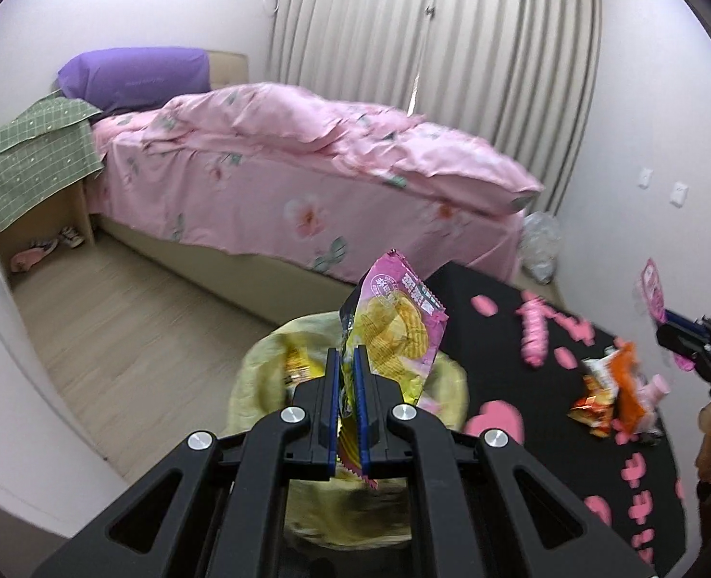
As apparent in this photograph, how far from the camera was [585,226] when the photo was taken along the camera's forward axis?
1.406 metres

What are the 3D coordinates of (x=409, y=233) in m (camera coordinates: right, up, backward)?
(0.116, 0.118, -0.624)

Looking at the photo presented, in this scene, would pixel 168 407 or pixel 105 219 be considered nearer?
pixel 168 407

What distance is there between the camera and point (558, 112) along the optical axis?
1.546m

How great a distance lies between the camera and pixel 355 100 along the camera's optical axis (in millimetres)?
2099

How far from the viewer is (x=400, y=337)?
0.506 ft

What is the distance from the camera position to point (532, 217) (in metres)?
1.760

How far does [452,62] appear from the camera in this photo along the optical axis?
65.71 inches

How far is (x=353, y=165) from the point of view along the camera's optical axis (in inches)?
23.63

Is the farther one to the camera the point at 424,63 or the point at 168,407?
the point at 424,63

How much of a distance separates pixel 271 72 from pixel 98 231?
81.83 inches

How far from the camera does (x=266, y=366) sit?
0.277 m

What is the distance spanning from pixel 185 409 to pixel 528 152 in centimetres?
255.0

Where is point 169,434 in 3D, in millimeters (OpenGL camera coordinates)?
(-490, -392, -601)

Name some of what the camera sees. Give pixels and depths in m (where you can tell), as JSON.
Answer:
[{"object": "pink cover", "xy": [322, 172], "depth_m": 0.620}, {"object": "yellow-green bag", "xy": [260, 379], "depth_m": 0.263}, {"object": "green cloth", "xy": [34, 157]}, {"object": "black table", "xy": [505, 364], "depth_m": 0.322}]

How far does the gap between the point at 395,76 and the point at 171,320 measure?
227.2cm

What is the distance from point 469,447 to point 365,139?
0.691 m

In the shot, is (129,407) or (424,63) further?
(424,63)
